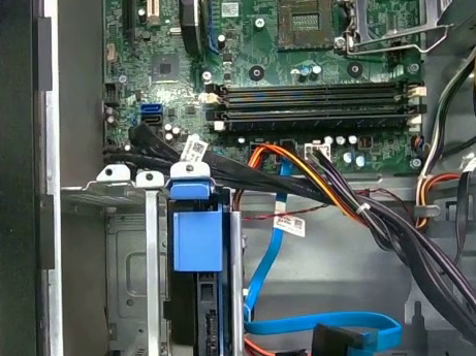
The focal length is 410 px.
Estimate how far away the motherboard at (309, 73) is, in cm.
31.6
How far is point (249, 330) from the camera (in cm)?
23.0
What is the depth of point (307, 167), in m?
0.265
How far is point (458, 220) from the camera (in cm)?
24.2
